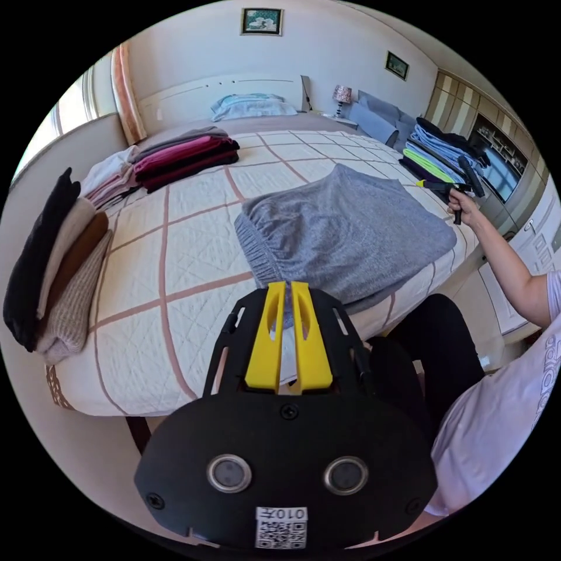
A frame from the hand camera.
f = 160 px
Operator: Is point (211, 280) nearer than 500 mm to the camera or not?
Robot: yep
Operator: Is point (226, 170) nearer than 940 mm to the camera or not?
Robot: yep
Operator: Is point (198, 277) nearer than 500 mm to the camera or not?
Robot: yep
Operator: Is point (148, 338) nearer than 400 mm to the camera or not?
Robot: yep
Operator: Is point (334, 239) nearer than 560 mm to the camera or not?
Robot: yep
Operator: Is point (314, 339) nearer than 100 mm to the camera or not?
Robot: yep
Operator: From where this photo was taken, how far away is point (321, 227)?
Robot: 265 mm
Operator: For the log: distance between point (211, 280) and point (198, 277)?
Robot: 22 mm
